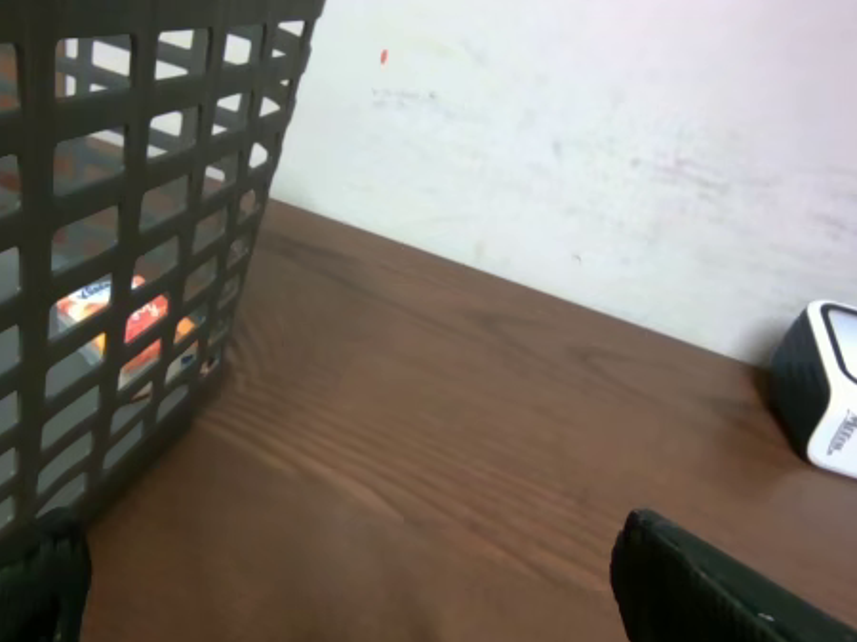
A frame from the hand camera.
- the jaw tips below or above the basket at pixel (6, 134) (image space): Below.
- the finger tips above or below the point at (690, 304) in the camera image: Below.
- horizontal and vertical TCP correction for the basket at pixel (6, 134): 63 millimetres left, 54 millimetres up.
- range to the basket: 115 millimetres.
